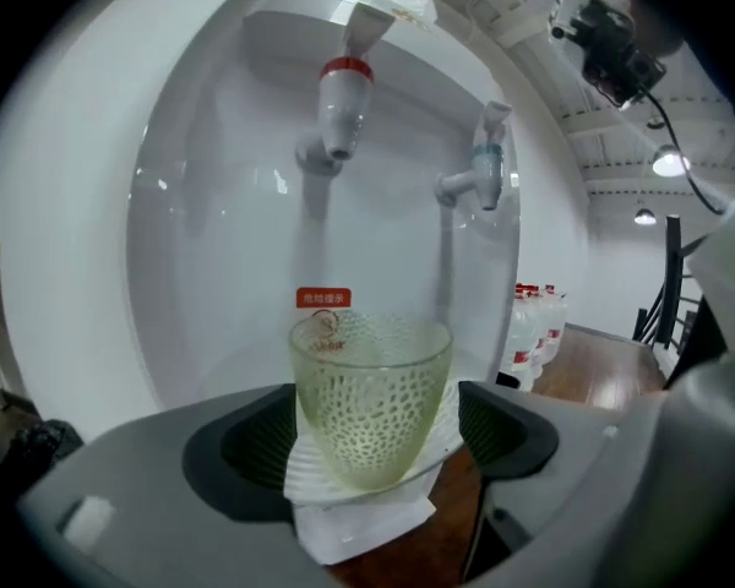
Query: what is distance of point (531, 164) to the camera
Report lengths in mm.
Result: Looks like 961 mm.
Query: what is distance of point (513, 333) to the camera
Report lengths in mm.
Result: Looks like 751 mm.
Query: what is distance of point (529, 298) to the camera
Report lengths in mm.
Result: Looks like 789 mm.
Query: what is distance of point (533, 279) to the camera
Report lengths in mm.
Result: Looks like 1048 mm.
